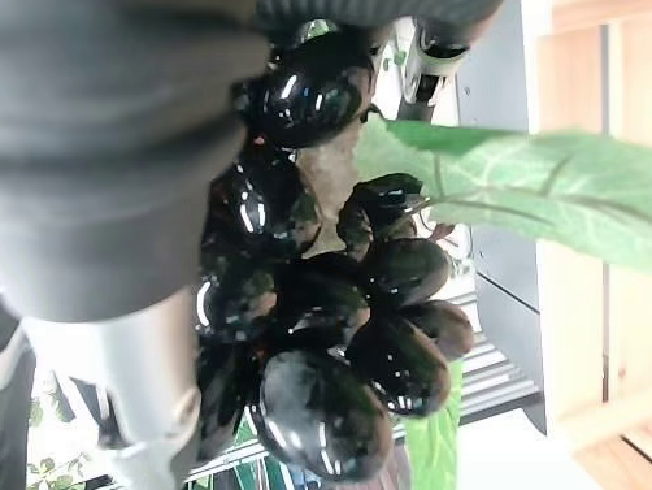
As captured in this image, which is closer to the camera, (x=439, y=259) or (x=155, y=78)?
(x=155, y=78)

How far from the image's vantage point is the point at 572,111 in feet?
1.113

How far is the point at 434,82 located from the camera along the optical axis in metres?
0.133

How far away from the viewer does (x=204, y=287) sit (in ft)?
0.304

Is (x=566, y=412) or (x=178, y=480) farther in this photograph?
(x=566, y=412)

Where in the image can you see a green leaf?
(551, 190)

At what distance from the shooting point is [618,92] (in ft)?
1.133

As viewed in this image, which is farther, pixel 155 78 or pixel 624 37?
pixel 624 37

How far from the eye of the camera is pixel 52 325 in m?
0.059

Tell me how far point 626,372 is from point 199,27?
553mm

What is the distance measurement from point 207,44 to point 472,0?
0.056 meters

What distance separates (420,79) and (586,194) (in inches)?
2.46

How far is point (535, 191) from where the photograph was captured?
0.137 meters

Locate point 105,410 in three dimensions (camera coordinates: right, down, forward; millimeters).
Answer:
(-38, 28, 68)

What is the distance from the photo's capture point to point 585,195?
134mm

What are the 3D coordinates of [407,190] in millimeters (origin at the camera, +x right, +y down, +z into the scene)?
(24, -17, 126)

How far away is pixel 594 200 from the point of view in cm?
13.4

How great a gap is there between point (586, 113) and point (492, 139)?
0.269m
